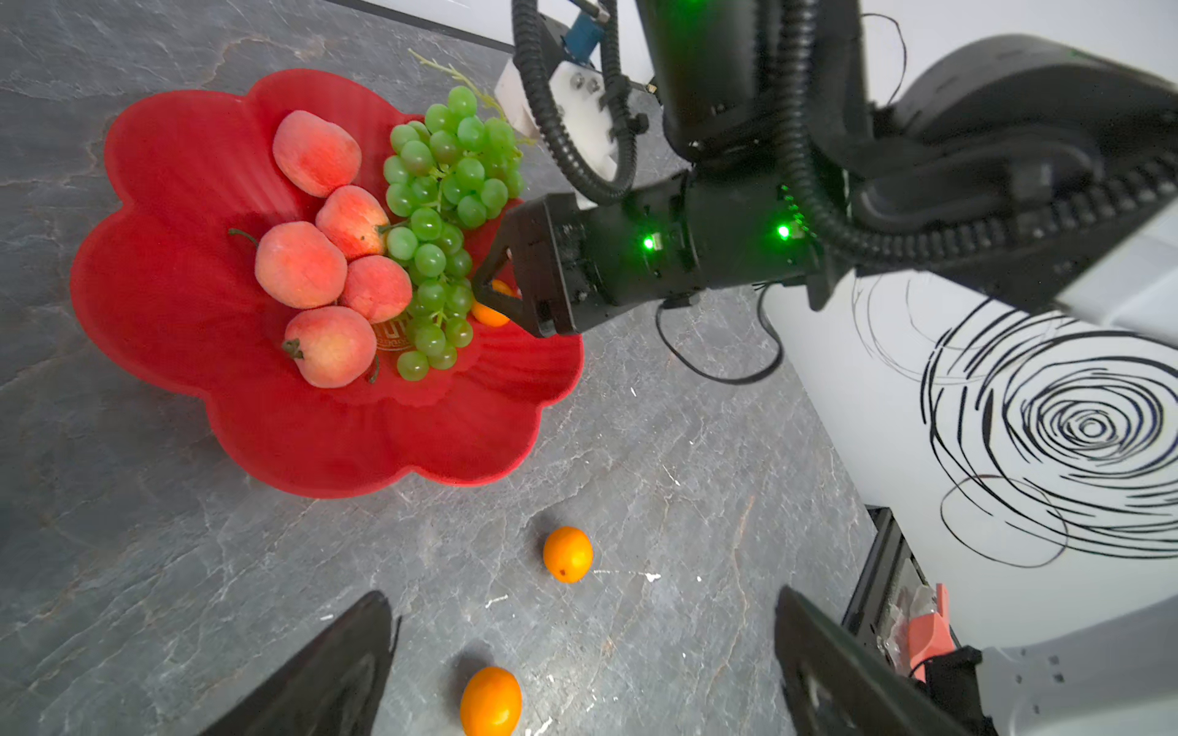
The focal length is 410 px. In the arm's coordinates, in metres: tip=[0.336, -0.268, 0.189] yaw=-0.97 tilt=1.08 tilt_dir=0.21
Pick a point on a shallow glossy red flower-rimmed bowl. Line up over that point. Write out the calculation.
Shallow glossy red flower-rimmed bowl: pixel (191, 191)
Going straight down, the gripper lands at: (393, 607)
Offset right in the picture ≈ -0.142 m
Offset up in the picture ≈ 0.179 m
Picture right, in the arm's axes = (cos(yaw), sin(yaw)) = (cos(-0.97), sin(-0.97)) = (0.565, -0.825)
Picture up, in the arm's axes = (-sin(yaw), cos(yaw)) = (0.825, 0.565)
Move = offset right × picture right + offset up × picture up = -0.142 × (0.565, -0.825) + 0.179 × (0.825, 0.565) = (0.067, 0.218) m
Target = tip + move = (0.336, -0.268) + (0.067, 0.218) = (0.403, -0.050) m
Length of the move = √(0.067² + 0.218²) = 0.228 m
Lined up before the move (within 0.02 m)? 0.228 ≥ 0.02, so no
